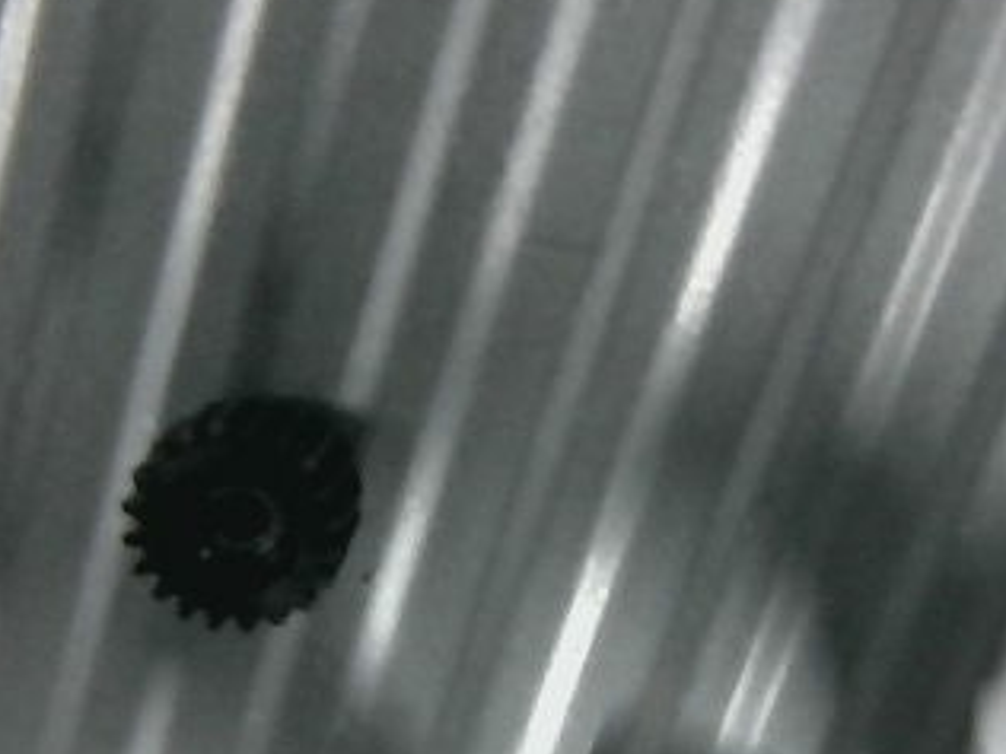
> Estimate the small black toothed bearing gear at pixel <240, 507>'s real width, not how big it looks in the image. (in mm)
22 mm
